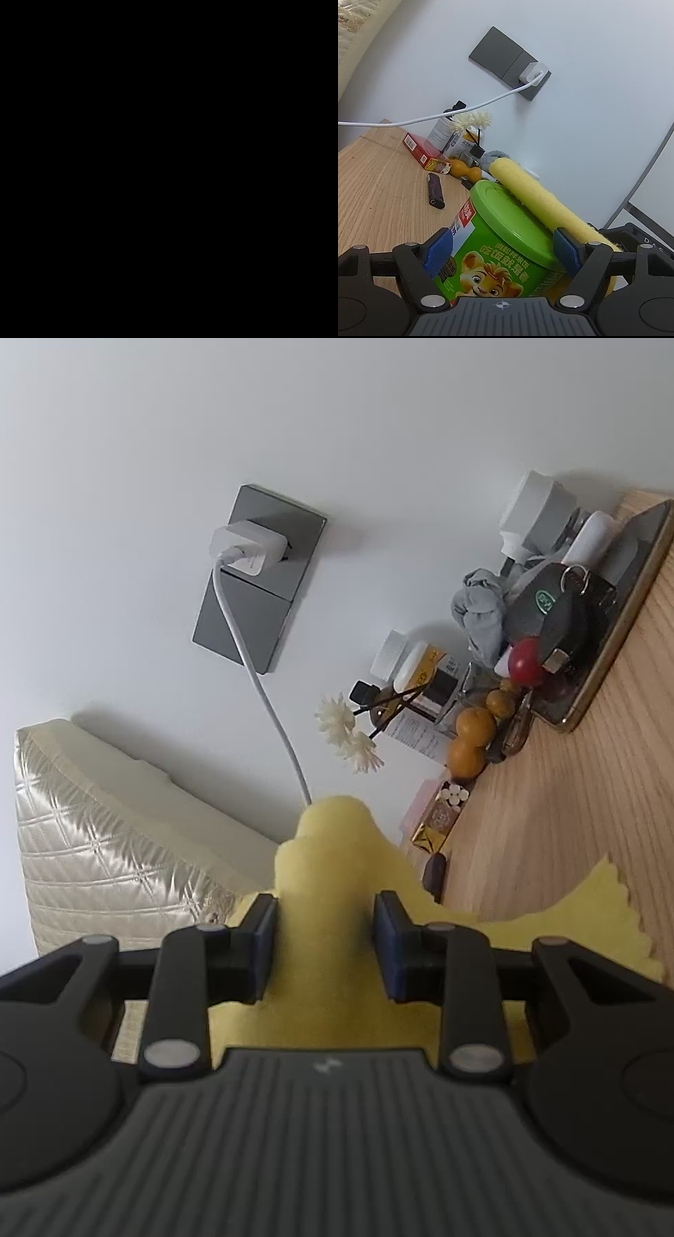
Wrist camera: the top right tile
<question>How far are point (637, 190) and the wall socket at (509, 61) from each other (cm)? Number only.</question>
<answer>57.0</answer>
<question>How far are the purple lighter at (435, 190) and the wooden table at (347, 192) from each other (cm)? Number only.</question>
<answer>12.6</answer>
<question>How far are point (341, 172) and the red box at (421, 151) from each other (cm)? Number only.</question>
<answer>17.4</answer>
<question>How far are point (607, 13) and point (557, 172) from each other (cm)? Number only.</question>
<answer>45.7</answer>
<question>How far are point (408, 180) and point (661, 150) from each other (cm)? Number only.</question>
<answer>76.5</answer>
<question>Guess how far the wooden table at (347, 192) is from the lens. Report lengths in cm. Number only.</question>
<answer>18.0</answer>
